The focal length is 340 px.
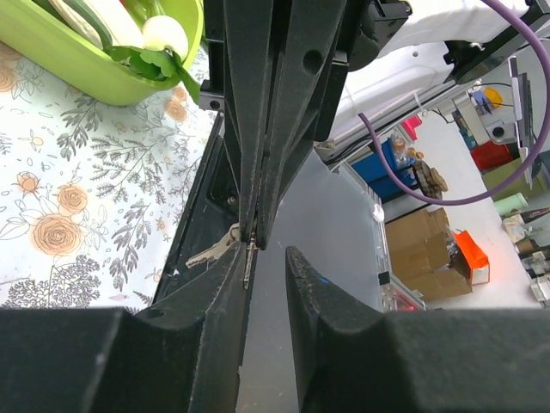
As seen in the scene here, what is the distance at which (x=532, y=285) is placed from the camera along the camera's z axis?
1.89 m

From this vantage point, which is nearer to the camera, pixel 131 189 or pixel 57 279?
pixel 57 279

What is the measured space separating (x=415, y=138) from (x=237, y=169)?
1497 mm

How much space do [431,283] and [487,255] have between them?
0.48 metres

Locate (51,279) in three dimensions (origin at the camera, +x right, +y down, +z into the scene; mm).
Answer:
(-185, 60, 286)

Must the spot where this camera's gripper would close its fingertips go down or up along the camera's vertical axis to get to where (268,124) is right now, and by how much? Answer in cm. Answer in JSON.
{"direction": "up", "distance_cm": 5.4}

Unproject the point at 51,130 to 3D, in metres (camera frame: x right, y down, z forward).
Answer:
(-0.221, -0.081, 0.339)

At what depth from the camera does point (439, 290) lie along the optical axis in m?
2.03

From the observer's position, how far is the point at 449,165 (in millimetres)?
2666

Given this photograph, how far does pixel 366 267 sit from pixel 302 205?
0.767 ft

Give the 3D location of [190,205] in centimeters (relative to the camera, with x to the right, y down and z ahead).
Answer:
(-10.2, -0.6, 44.1)

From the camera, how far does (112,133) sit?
39.3cm

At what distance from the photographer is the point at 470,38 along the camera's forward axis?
1.187 ft

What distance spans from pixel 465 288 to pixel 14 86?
7.323ft

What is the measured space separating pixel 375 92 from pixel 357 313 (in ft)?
1.33

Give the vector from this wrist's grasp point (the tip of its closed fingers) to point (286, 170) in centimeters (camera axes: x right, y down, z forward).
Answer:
(1.1, -3.8, 2.8)

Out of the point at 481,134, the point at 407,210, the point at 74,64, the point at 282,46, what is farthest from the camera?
the point at 407,210

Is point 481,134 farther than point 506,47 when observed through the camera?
Yes

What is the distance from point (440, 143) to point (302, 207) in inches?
103.72

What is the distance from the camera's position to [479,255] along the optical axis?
1.97 metres

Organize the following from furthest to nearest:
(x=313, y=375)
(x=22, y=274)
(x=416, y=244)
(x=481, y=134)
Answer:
(x=416, y=244), (x=481, y=134), (x=22, y=274), (x=313, y=375)

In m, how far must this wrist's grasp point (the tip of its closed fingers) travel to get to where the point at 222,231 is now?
0.32

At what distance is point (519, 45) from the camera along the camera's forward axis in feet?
1.25

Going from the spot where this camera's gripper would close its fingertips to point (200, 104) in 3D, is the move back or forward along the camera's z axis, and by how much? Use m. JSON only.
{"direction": "forward", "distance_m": 0.045}

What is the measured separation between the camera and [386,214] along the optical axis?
8.467 feet

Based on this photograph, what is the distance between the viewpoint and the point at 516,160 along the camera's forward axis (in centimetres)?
248.1

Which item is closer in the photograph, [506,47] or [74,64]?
[74,64]
